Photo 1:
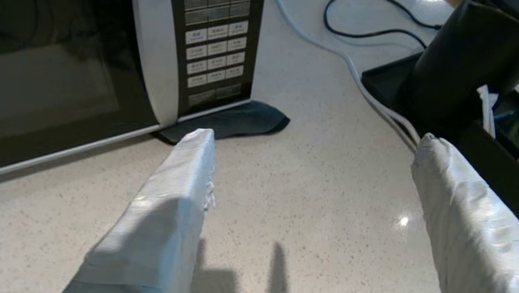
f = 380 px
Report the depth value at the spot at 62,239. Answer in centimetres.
Roughly 40.6 cm.

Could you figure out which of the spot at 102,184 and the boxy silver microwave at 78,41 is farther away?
Looks like the spot at 102,184.

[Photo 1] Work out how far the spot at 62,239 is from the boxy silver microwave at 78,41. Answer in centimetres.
Somewhere around 21.3 cm.

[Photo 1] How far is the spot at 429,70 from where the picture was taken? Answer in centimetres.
Around 50.2 cm.

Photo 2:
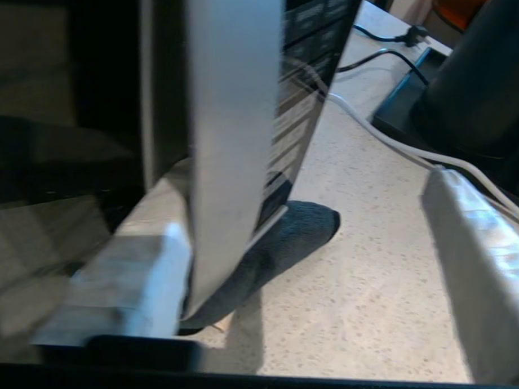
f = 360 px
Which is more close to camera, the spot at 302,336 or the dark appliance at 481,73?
The spot at 302,336 is closer to the camera.

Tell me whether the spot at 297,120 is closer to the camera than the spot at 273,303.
yep

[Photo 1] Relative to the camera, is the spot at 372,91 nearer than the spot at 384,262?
nope

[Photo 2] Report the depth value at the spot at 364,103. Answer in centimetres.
It's about 43.4 cm away.

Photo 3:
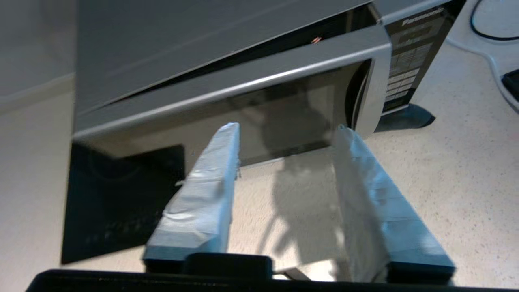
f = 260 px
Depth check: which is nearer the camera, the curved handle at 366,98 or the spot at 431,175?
The closer one is the curved handle at 366,98.

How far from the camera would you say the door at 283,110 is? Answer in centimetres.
Its depth is about 35.8 cm.

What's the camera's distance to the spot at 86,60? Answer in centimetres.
Around 38.2 cm.

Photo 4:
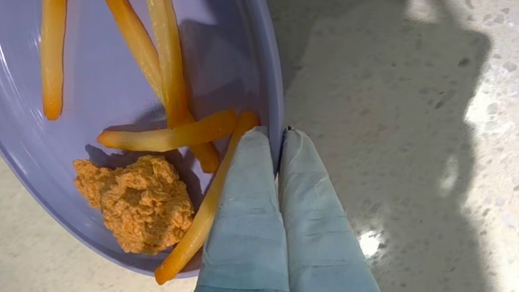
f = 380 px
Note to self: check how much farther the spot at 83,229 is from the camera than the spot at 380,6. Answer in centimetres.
Just about 4.7 cm.

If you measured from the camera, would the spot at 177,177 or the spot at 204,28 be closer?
The closer one is the spot at 204,28.

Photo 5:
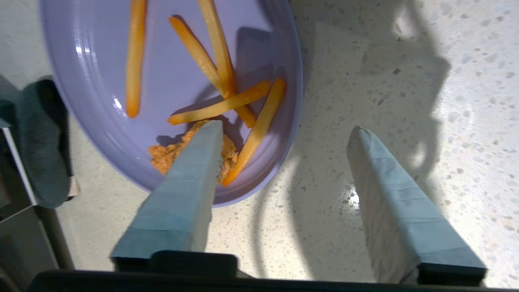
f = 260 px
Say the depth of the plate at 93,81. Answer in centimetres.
Roughly 21.0 cm from the viewpoint.

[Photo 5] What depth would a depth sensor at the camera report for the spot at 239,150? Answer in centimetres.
Roughly 19.0 cm.

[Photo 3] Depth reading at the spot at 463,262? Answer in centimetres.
Roughly 40.8 cm.

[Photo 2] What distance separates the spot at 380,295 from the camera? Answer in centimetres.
Estimated at 28.7 cm.

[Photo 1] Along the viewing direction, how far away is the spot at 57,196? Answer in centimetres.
About 43.6 cm from the camera.

